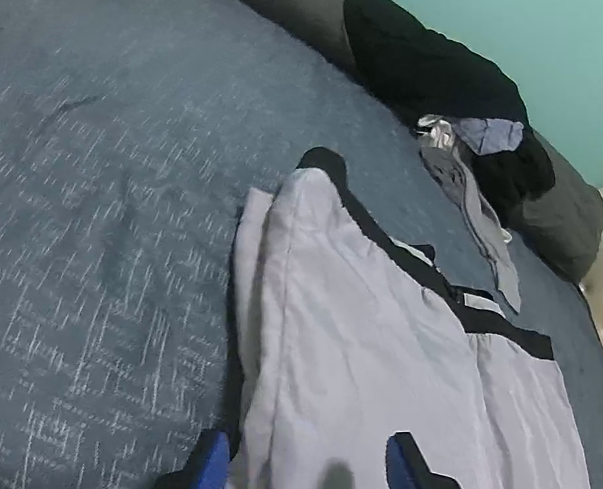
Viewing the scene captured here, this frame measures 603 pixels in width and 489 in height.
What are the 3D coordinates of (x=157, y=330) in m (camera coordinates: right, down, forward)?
(-0.074, 0.042, 0.195)

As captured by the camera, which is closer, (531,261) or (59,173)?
(59,173)

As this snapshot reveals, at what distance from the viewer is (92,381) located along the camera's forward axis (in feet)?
0.51

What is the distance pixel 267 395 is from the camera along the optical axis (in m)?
0.15

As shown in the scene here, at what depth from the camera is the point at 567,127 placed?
1072 mm

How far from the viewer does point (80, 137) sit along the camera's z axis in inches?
9.61

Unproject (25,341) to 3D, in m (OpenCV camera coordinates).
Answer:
(-0.123, 0.036, 0.146)

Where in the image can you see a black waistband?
(411, 264)

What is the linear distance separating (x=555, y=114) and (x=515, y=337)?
0.97 metres

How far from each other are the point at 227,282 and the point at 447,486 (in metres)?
0.19

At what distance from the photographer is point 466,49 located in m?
0.77

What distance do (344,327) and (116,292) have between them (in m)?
0.12

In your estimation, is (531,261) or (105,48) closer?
(105,48)

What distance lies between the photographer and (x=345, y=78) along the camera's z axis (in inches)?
29.73

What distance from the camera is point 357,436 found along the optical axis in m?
0.16

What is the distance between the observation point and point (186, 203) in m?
0.27

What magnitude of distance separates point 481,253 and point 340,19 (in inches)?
20.55

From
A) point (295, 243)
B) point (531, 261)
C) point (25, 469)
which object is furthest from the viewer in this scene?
point (531, 261)
